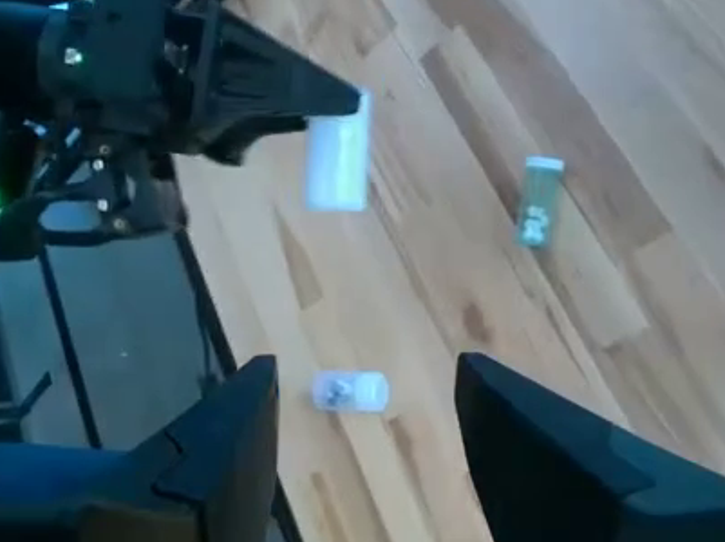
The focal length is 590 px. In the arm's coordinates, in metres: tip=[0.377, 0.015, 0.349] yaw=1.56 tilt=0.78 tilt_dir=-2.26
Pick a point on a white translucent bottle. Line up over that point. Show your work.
White translucent bottle: pixel (348, 391)
Where the gripper would land: (664, 349)
Gap right in the picture: about -0.247 m
Gap up in the picture: about -0.040 m
Picture right, in the arm's axes = (cos(yaw), sin(yaw)) = (cos(1.56), sin(1.56)) = (0.011, 1.000)
Picture up, in the arm's axes = (-sin(yaw), cos(yaw)) = (-1.000, 0.011)
Move = gap right * picture right + gap up * picture up = -0.247 * (0.011, 1.000) + (-0.040) * (-1.000, 0.011) = (0.037, -0.247) m
Goal = tip + move = (0.377, 0.015) + (0.037, -0.247) = (0.414, -0.232) m
Distance to move = sqrt(0.037^2 + (-0.247)^2) = 0.250 m
Lined up to begin with (within 0.02 m)? 0.250 >= 0.02, so no
